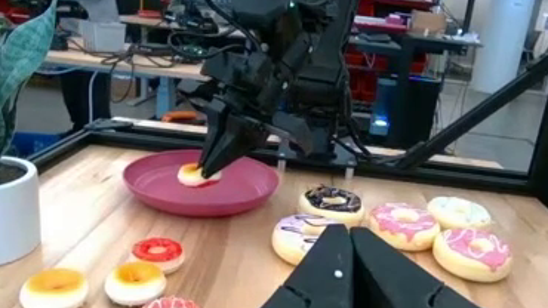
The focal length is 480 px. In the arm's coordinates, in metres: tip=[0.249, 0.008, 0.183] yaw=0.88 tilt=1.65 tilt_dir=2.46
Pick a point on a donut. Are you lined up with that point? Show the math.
Donut: at (471, 252)
Where the gripper would land if lowered vertically: below the picture
Gap right in the picture ≈ 0.178 m
Gap up in the picture ≈ 0.355 m
Picture right, in the arm's axes = (cos(yaw), sin(yaw)) = (cos(0.88), sin(0.88)) = (0.637, 0.771)
Picture up, in the arm's axes = (-sin(yaw), cos(yaw)) = (-0.771, 0.637)
Move = gap right × picture right + gap up × picture up = 0.178 × (0.637, 0.771) + 0.355 × (-0.771, 0.637) = (-0.160, 0.363) m
Goal = tip + move = (0.249, 0.008) + (-0.160, 0.363) = (0.089, 0.371) m
Length of the move = √((-0.160)² + 0.363²) = 0.397 m
Lined up (within 0.02 m)? 0.397 ≥ 0.02, so no
